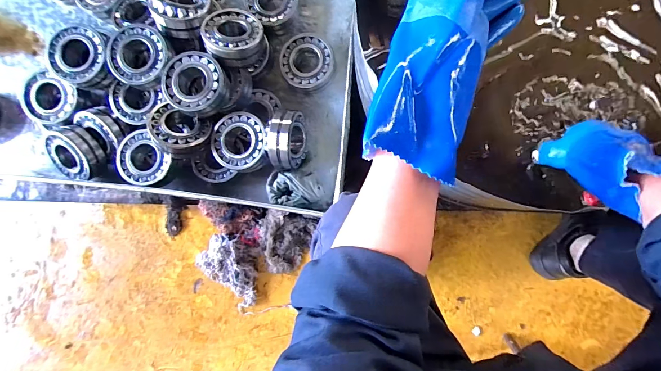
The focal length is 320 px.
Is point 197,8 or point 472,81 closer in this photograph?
point 472,81

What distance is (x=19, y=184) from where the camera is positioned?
2.825 feet

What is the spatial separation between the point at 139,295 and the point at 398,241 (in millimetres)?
906

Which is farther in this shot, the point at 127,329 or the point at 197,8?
the point at 127,329

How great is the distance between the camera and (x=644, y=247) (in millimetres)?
297

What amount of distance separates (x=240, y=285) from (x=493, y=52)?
732 mm

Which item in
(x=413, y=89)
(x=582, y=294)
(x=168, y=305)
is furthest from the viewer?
(x=168, y=305)

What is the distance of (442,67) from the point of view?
0.234m

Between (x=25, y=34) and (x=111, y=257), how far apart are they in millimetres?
569

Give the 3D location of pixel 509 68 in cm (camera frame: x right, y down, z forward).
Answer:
(26.8, -17.5, 47.3)

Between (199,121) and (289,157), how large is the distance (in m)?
0.192

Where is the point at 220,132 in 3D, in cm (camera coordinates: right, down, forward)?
(-21.4, -10.3, 61.8)

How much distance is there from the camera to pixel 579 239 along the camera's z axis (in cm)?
67.5

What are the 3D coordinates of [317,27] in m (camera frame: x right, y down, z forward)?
(-0.029, -0.344, 0.687)

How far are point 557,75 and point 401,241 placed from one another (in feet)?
1.351

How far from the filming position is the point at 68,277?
92.9 cm

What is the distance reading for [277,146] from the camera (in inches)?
22.86

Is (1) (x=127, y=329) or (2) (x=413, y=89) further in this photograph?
(1) (x=127, y=329)

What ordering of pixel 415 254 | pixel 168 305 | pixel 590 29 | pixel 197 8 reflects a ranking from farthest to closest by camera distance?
pixel 168 305, pixel 197 8, pixel 590 29, pixel 415 254

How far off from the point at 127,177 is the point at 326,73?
446 millimetres

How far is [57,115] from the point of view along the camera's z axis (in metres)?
0.603

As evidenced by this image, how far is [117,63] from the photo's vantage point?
0.566 metres

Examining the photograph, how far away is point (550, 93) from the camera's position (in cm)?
47.2
